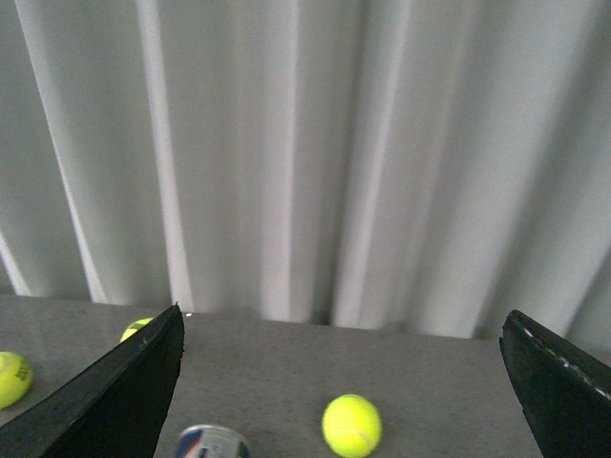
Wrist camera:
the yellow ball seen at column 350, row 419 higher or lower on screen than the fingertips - Lower.
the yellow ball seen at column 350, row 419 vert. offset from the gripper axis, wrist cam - 31.7 cm down.
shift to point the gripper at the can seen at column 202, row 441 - 11.1 cm to the left, 29.9 cm down.
